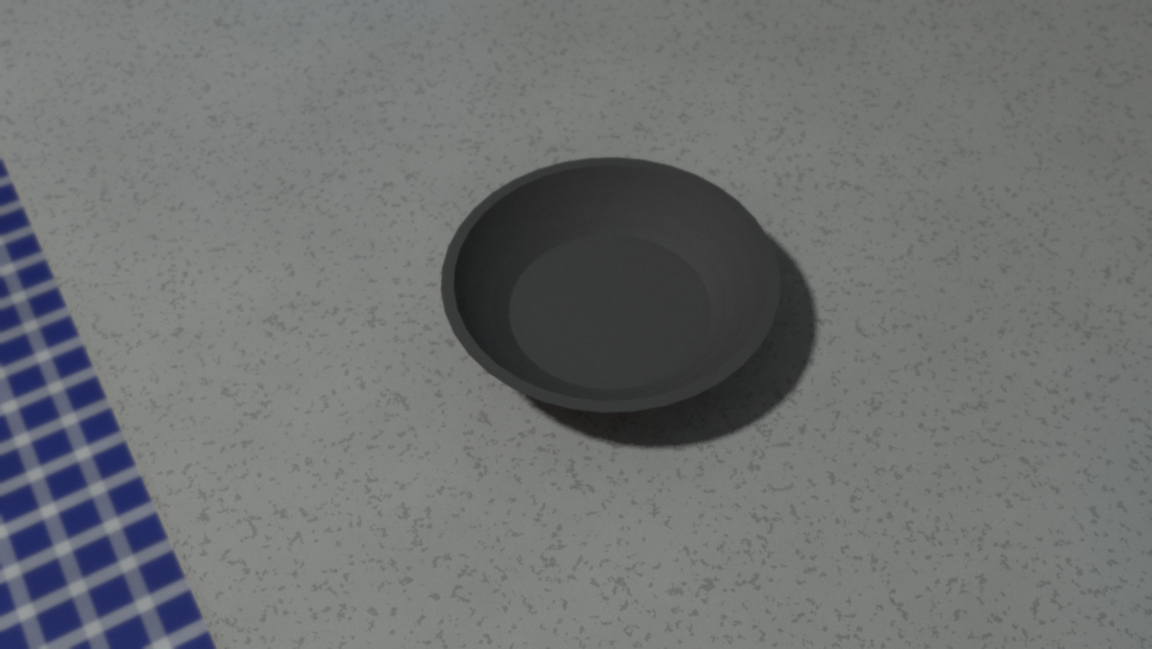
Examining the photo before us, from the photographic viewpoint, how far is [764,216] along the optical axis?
1.092ft

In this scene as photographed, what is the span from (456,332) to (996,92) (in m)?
0.176

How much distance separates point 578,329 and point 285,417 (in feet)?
0.233

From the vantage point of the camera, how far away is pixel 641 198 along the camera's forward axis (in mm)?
323

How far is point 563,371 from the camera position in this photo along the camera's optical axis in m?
0.297

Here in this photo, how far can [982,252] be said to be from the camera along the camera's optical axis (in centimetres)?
32.4

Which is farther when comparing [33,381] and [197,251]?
[33,381]

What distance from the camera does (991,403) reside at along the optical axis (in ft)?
0.965

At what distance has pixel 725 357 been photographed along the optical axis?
0.947ft

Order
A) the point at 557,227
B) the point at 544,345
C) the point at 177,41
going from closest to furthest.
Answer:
the point at 544,345 < the point at 557,227 < the point at 177,41

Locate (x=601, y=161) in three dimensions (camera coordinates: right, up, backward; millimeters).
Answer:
(7, 41, -323)

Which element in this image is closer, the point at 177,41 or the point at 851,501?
the point at 851,501

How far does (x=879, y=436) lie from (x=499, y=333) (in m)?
0.090

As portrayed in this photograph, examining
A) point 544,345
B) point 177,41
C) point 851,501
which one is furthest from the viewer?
point 177,41

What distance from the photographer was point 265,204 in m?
0.338

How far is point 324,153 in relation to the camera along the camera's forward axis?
1.150 feet

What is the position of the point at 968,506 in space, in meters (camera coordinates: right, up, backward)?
(0.085, -0.039, -0.277)

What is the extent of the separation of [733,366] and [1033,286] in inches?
3.45

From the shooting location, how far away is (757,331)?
28.7cm

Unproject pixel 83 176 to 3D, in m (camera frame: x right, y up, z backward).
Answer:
(-0.133, 0.040, -0.346)

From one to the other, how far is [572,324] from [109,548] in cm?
83.4

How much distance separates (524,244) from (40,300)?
100.6 cm

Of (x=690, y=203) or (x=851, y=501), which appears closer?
(x=851, y=501)
